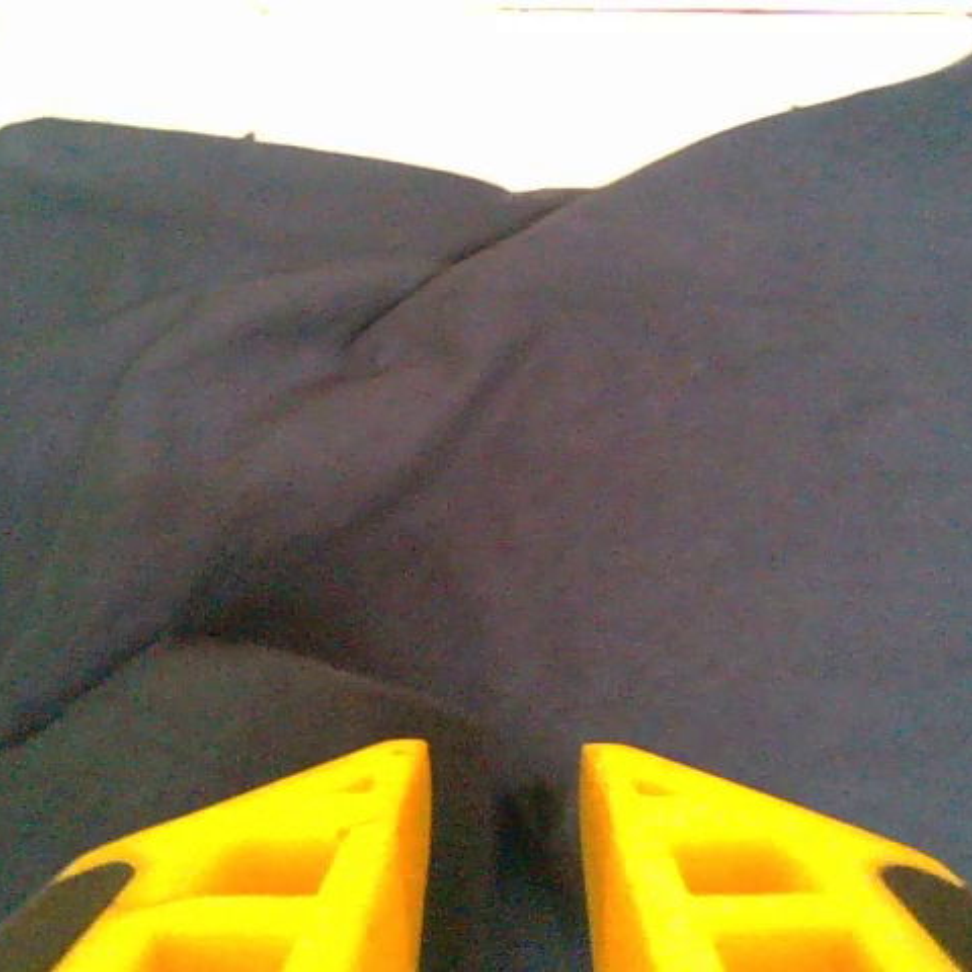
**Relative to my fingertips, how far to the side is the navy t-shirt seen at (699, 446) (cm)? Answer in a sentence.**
The left-right offset of the navy t-shirt seen at (699, 446) with respect to the end effector is 6 cm right.

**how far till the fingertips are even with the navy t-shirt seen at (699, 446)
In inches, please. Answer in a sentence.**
Looking down the gripper's axis, the fingertips are behind the navy t-shirt seen at (699, 446) by 6 in.

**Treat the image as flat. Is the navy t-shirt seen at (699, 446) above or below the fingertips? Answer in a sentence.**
In the image, the navy t-shirt seen at (699, 446) is above the fingertips.

